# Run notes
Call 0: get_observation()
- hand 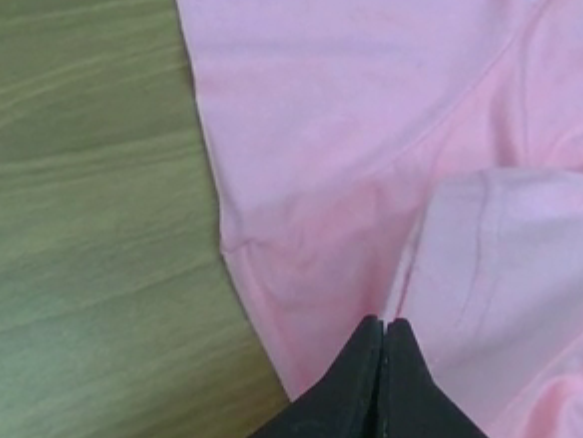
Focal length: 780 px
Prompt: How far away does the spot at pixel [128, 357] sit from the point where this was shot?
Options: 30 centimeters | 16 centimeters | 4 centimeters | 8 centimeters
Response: 30 centimeters

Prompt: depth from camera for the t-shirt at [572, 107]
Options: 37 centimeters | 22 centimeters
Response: 37 centimeters

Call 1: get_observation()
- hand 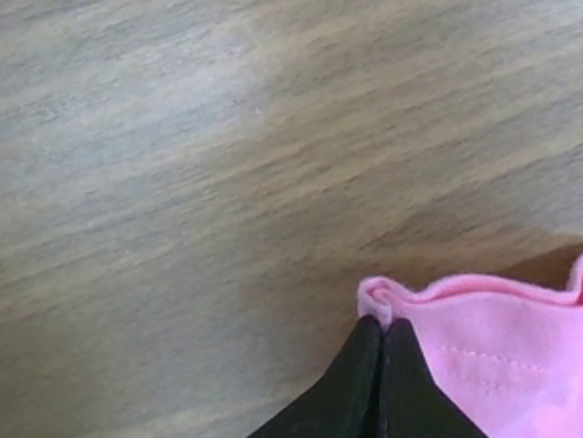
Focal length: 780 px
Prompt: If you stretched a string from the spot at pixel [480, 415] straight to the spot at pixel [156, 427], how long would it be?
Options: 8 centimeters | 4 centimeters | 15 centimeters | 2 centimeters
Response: 8 centimeters

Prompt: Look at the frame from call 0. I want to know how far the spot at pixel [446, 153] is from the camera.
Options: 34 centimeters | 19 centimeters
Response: 34 centimeters

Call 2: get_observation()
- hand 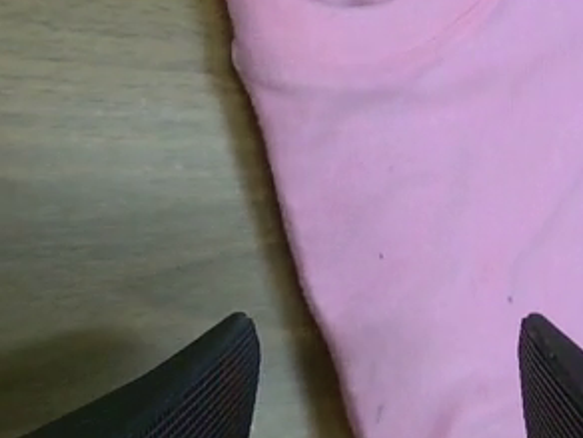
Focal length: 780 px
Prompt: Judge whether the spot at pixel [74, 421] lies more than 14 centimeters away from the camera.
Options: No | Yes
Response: No

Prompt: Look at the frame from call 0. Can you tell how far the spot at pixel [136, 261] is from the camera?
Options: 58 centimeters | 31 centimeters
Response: 31 centimeters

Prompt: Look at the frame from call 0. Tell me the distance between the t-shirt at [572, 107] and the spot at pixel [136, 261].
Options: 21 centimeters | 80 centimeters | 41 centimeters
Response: 21 centimeters

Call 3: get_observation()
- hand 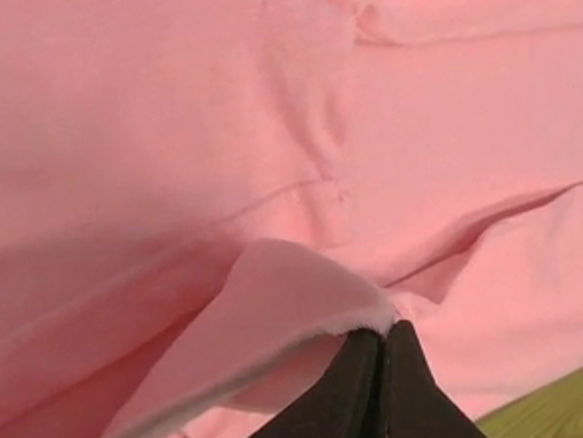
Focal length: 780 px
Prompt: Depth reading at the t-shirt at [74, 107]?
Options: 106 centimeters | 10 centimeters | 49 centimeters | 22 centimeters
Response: 22 centimeters

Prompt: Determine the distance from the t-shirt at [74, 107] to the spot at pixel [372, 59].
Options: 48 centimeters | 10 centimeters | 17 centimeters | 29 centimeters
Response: 10 centimeters

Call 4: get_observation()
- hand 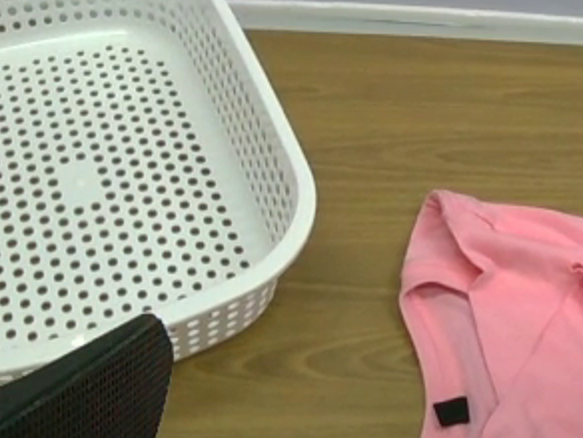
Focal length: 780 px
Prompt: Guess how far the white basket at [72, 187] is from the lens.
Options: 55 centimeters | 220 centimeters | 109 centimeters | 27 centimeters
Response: 55 centimeters

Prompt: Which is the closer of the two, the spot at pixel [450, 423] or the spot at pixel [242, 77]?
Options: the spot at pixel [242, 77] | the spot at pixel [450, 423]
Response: the spot at pixel [450, 423]

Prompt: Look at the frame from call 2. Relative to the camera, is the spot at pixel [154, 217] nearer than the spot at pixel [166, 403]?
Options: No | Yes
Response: No

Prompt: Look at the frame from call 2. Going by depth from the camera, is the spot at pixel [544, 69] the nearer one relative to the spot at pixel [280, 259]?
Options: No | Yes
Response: No

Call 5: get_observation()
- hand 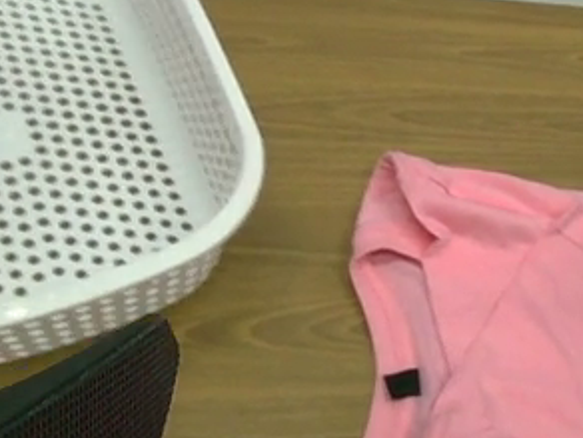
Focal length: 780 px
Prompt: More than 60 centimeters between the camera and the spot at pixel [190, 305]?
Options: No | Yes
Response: No

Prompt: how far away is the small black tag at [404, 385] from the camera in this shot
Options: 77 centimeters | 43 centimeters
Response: 43 centimeters

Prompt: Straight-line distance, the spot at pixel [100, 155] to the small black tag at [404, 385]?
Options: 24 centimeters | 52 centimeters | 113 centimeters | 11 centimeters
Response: 24 centimeters

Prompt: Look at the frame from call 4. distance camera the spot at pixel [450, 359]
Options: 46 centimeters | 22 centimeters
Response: 46 centimeters

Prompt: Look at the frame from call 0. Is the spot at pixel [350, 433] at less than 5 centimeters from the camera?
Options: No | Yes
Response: No

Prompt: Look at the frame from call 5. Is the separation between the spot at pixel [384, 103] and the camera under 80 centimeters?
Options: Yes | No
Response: Yes

